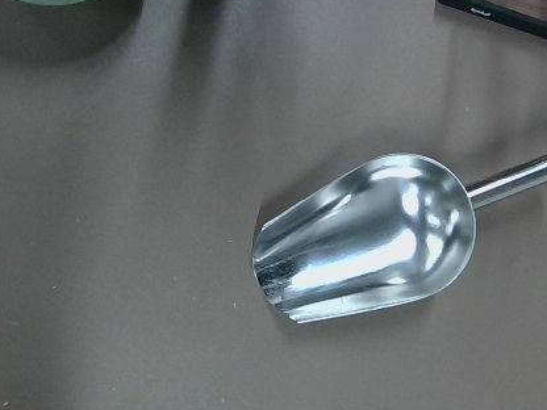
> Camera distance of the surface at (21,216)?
388 millimeters
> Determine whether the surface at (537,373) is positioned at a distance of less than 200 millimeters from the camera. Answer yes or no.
no
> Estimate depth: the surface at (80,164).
397 millimeters
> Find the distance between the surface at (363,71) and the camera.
439 millimeters
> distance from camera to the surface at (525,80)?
464 millimeters
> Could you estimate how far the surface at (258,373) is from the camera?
408 millimeters
